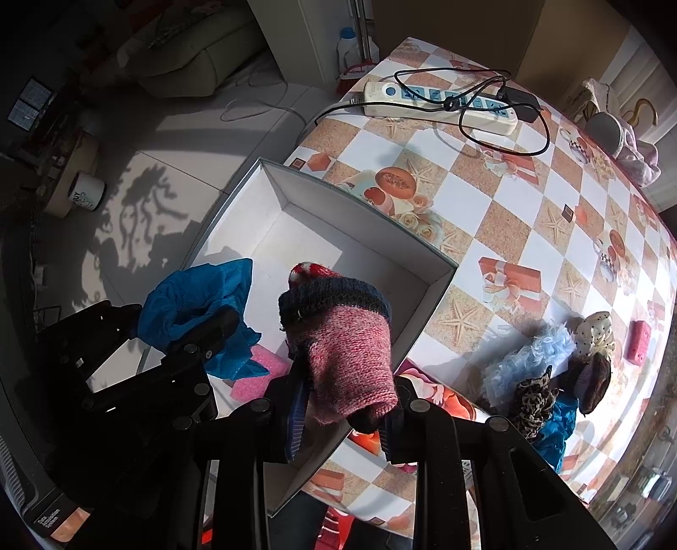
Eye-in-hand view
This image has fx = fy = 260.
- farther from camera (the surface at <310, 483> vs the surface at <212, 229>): the surface at <310, 483>
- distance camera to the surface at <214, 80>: 84 cm
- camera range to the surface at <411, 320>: 26 cm
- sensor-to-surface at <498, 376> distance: 22 cm
